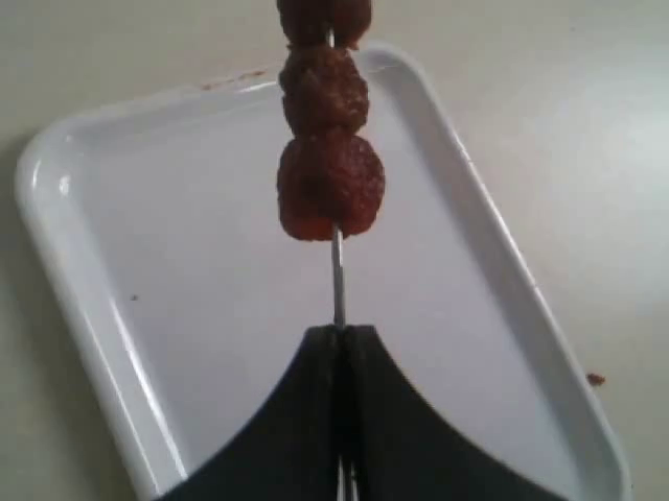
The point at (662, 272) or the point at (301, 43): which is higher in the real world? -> The one that's higher is the point at (301, 43).
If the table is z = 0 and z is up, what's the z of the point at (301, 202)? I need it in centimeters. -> The point at (301, 202) is 11.4 cm above the table.
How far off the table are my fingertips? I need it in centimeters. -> The fingertips are 9.7 cm off the table.
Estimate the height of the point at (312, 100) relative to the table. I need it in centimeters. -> Relative to the table, the height of the point at (312, 100) is 12.2 cm.
